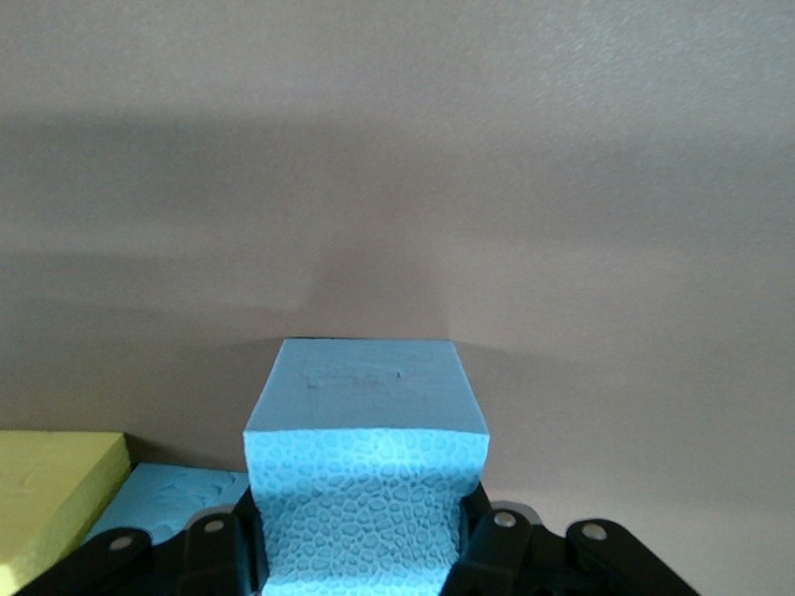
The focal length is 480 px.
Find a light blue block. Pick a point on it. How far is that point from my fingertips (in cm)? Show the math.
Where the fingertips would meet: pixel (368, 474), depth ≈ 16.4 cm
Light blue block: pixel (365, 437), depth ≈ 11.7 cm
Forward = object depth − fingertip depth = 11.7 − 16.4 = -4.7 cm
Right of the fingertips ≈ 0.2 cm
Down from the fingertips ≈ -2.6 cm
Straight-line distance = √(forward² + right² + down²) = √((-4.7)² + 0.2² + (-2.6)²) = 5.4 cm
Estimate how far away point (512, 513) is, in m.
0.115
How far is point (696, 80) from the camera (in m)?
0.139
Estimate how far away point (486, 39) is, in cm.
13.5
